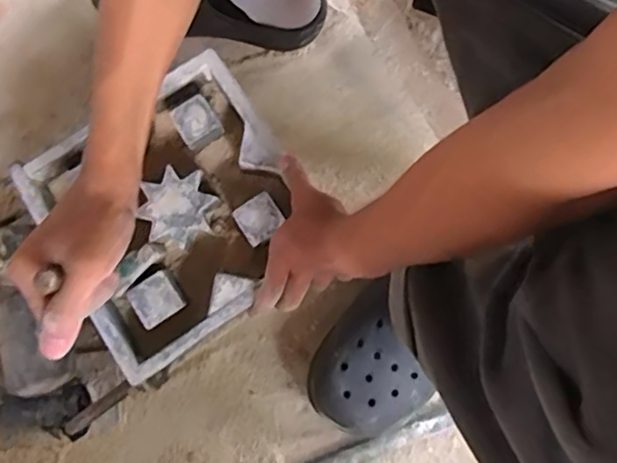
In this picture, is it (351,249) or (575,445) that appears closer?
(575,445)

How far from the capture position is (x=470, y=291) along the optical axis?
1.389ft

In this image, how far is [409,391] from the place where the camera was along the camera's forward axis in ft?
2.053

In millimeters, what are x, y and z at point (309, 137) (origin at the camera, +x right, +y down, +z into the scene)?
(-1, -114, 701)

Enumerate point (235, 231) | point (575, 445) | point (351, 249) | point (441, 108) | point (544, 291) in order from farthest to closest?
point (441, 108) > point (235, 231) > point (351, 249) > point (544, 291) > point (575, 445)

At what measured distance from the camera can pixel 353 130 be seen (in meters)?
0.705

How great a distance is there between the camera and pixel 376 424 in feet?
2.054

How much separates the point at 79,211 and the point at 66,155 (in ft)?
0.670

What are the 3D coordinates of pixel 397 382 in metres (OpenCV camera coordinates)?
(0.083, 0.139, 0.623)

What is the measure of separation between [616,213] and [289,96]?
1.610 ft

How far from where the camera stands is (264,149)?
560 mm

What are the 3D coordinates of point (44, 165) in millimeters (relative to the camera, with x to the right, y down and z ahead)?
(-252, -63, 546)

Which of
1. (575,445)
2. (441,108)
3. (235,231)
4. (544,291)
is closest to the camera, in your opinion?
(575,445)

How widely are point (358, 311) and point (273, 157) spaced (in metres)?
0.184

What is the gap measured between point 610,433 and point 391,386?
423mm

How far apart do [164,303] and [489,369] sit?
0.320 meters

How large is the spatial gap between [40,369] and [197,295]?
169mm

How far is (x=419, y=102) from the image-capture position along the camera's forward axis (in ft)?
2.315

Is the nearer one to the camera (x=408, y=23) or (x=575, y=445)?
(x=575, y=445)

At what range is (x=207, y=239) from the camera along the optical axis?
59.7cm

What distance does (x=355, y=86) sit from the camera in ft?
2.331

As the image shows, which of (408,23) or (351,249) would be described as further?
(408,23)

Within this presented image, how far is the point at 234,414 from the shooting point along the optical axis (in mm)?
674
